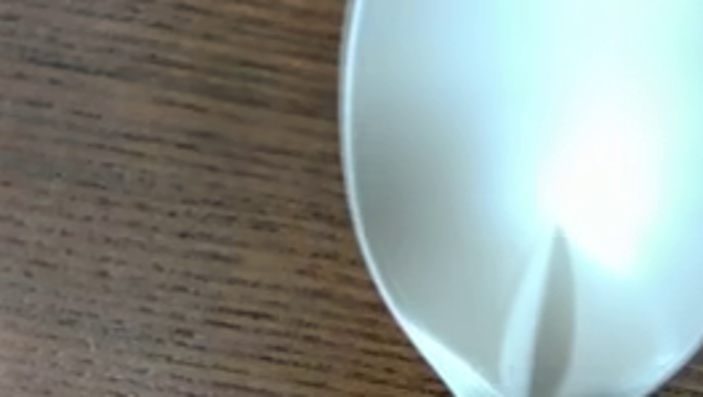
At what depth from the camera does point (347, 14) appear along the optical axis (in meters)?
0.087

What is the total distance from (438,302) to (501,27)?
0.095ft

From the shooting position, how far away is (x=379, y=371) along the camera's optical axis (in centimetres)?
10.0

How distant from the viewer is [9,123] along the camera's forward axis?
0.329 ft

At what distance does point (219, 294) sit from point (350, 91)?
1.15 inches

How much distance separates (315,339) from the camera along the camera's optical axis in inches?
3.94

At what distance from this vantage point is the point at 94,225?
10.2 centimetres

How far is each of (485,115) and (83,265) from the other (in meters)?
0.049

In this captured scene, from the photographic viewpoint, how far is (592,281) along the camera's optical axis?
0.085m

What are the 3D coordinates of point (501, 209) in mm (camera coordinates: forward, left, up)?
(86, -15, -1)

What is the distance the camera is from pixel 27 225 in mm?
104

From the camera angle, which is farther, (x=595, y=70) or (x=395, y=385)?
(x=395, y=385)

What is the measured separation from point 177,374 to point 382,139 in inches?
1.55

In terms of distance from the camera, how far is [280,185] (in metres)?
0.095

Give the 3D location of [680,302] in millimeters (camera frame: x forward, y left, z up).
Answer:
(85, -34, -11)

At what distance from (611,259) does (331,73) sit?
0.034 meters

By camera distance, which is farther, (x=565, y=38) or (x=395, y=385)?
(x=395, y=385)

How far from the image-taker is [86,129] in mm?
98

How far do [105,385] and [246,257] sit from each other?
25 millimetres

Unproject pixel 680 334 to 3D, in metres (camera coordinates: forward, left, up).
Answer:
(0.086, -0.034, -0.014)
